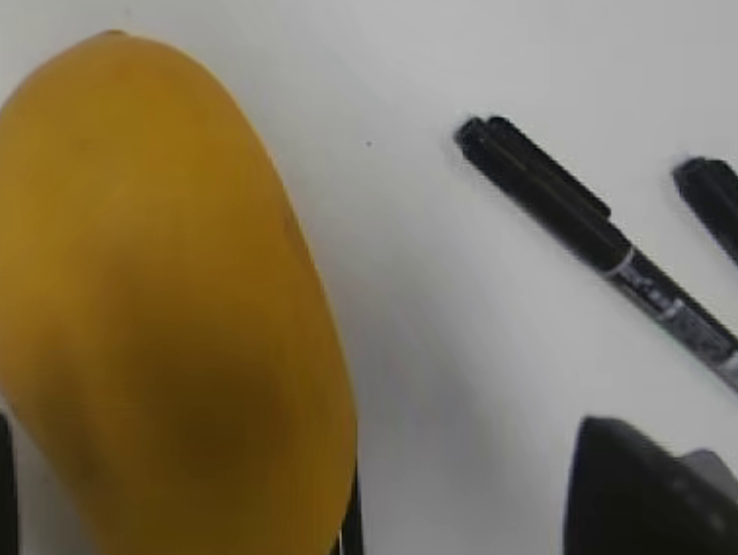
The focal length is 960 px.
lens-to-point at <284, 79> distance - 21.7 centimetres.
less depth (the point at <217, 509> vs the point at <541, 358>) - The point at <217, 509>.
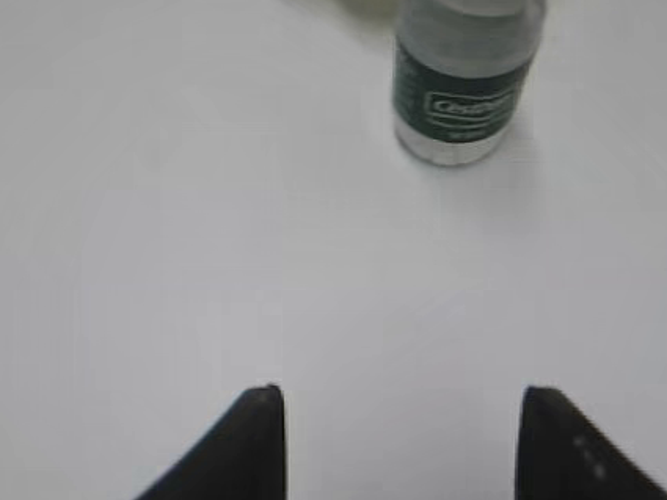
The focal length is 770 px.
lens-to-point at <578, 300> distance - 35.6 centimetres.
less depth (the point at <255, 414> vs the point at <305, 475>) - The point at <255, 414>.
